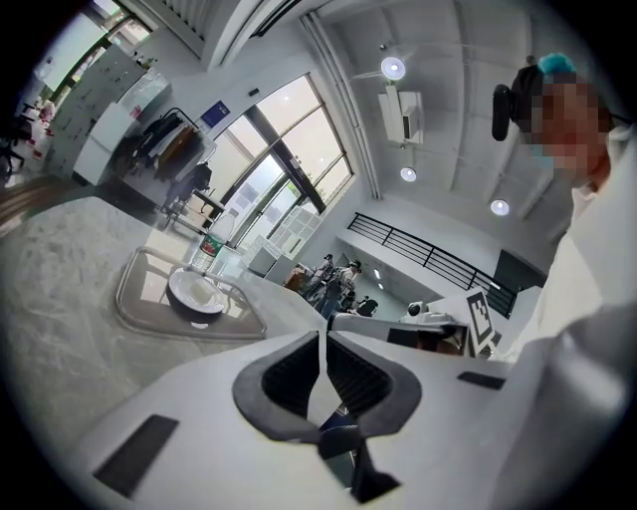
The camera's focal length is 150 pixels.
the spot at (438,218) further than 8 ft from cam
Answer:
yes
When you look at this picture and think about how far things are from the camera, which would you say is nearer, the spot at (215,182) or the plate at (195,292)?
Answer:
the plate at (195,292)
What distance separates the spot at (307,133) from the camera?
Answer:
10.9 ft
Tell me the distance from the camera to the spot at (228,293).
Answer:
1.4 ft
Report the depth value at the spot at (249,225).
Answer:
11.3 ft
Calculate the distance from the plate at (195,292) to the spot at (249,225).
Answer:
11.6 ft
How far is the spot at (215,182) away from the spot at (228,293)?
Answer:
10.5 ft
